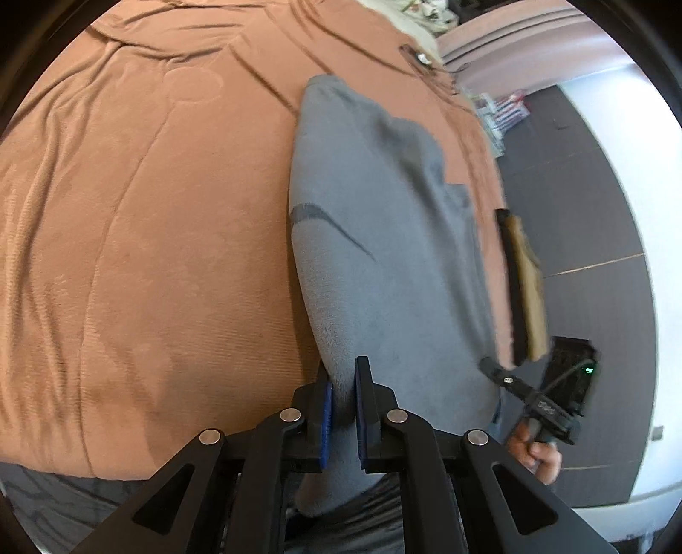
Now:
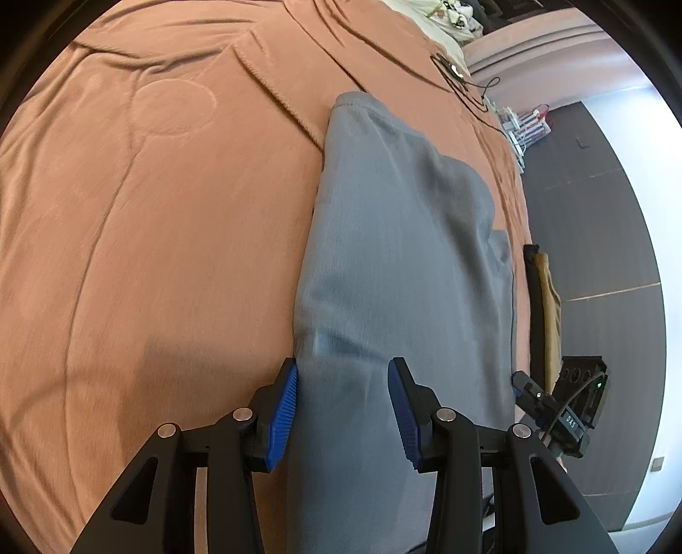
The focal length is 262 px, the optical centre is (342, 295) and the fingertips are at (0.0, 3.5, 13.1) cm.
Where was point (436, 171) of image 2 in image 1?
[388, 128]
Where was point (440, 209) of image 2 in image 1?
[393, 154]
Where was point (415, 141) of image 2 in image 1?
[369, 107]
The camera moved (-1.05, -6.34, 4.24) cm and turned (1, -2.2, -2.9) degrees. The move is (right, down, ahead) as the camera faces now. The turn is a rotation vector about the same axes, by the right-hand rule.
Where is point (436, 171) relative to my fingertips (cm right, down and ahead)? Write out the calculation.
In image 1: (388, 128)
Lens distortion: too large to triangulate
Estimated depth ~ 18.2 cm
Right of the camera ~ 7.4 cm
Down from the camera ~ -9.8 cm
From the fingertips = (right, down, depth) - fingertips = (7.4, -9.8, 18.2) - (0.0, 3.5, 13.1) = (7.4, -13.3, 5.1) cm
Between the fingers? no
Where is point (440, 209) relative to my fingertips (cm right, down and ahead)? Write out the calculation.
In image 1: (393, 154)
Lens distortion: too large to triangulate
Estimated depth ~ 19.1 cm
Right of the camera ~ 7.8 cm
Down from the camera ~ -6.9 cm
From the fingertips = (right, down, depth) - fingertips = (7.8, -6.9, 19.1) - (0.0, 3.5, 13.1) = (7.8, -10.4, 6.0) cm
Between the fingers? no
